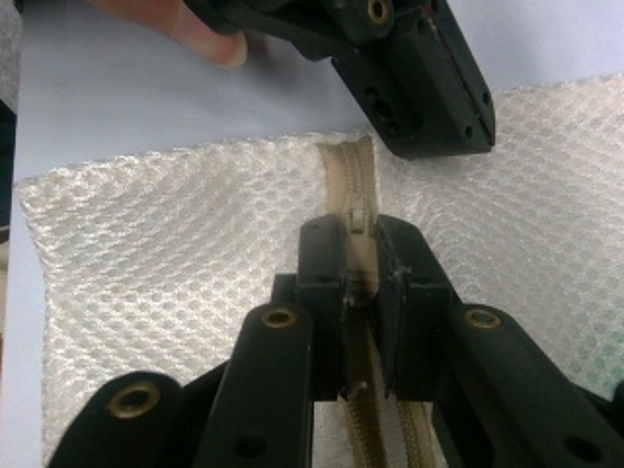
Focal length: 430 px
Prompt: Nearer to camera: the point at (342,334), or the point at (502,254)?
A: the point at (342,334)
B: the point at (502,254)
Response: A: the point at (342,334)

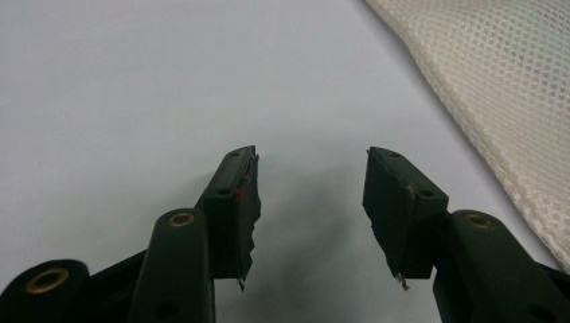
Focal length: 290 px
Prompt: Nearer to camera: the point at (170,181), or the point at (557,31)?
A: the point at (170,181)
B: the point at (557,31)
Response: A: the point at (170,181)

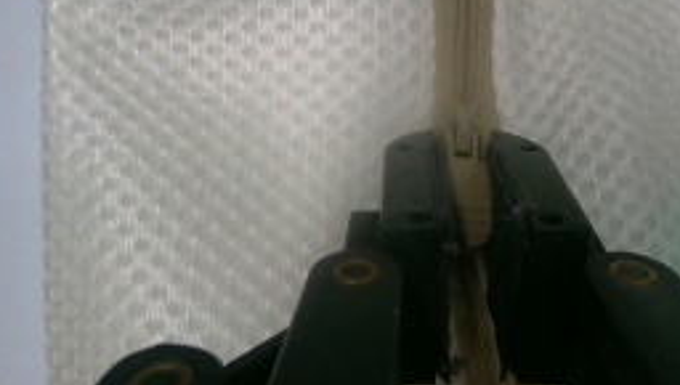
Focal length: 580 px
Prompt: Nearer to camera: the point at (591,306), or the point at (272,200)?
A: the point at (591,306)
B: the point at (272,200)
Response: A: the point at (591,306)

